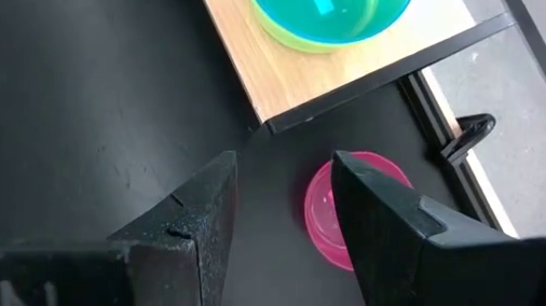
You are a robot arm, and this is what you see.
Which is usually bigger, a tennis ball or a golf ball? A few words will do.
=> A tennis ball
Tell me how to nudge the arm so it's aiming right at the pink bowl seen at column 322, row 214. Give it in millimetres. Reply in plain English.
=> Go 59 millimeters right and 193 millimeters down.
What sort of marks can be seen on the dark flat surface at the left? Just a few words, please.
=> Faint scratches and scuffs
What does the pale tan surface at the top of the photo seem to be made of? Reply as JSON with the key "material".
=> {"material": "wood"}
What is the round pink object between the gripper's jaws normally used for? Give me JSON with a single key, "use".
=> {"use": "holding food or small items"}
